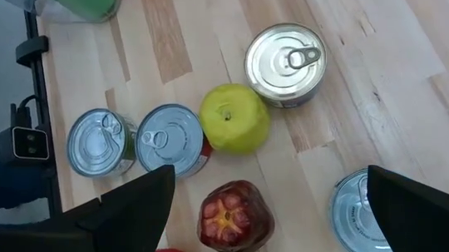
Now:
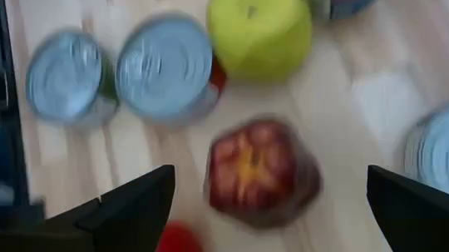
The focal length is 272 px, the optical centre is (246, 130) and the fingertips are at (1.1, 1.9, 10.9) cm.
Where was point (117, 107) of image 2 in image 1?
[133, 163]
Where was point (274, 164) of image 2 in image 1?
[239, 219]
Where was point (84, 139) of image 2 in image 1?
[108, 186]
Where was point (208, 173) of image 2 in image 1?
[199, 222]
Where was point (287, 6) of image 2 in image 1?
[250, 116]
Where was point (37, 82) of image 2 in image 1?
[75, 145]
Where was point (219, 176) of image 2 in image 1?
[206, 226]
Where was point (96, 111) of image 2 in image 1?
[118, 169]
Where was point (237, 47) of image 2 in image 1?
[218, 139]
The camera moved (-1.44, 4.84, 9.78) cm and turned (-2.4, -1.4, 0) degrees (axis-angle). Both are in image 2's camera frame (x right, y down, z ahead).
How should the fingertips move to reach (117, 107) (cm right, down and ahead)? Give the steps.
Same point in image 1: (133, 163)
Lens distortion: small
With the camera's turn undone = (133, 163) rotated by (2.4, 1.4, 0) degrees = (141, 151)
Shift in y = 151 − 107 = 44 px
Pixels from centre = 151 − 130 = 21 px
Depth = (focal length × move down − pixels from centre × move ahead) ÷ shift = (272 × 4.84 − 21 × 9.78) ÷ 44 = (1316.48 − 205.38) ÷ 44 = 1111.1 ÷ 44 = 25.3 cm
Right of the camera = (x − centre x) × depth ÷ focal length = (117 − 246) × 25.3 ÷ 272 = -12.0 cm
Down from the camera = (y − centre y) × depth ÷ focal length = (107 − 130) × 25.3 ÷ 272 = -2.1 cm
Offset = (right, down, depth) − fingertips = (-12.0, -2.1, 25.3) − (1.1, 1.9, 10.9) = (-13.1, -4.0, 14.4) cm
Is that point where the fingertips would close? no
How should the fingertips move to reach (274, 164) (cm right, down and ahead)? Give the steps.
Same point in image 1: (239, 219)
Lens distortion: small
With the camera's turn undone = (239, 219) rotated by (2.4, 1.4, 0) degrees = (246, 207)
Shift in y = 207 − 164 = 43 px
Pixels from centre = 207 − 130 = 77 px
Depth = (focal length × move down − pixels from centre × move ahead) ÷ shift = (272 × 4.84 − 77 × 9.78) ÷ 43 = (1316.48 − 753.06) ÷ 43 = 563.42 ÷ 43 = 13.1 cm
Right of the camera = (x − centre x) × depth ÷ focal length = (274 − 246) × 13.1 ÷ 272 = 1.3 cm
Down from the camera = (y − centre y) × depth ÷ focal length = (164 − 130) × 13.1 ÷ 272 = 1.6 cm
Offset = (right, down, depth) − fingertips = (1.3, 1.6, 13.1) − (1.1, 1.9, 10.9) = (0.2, -0.3, 2.2) cm
Is that point where the fingertips would close? no
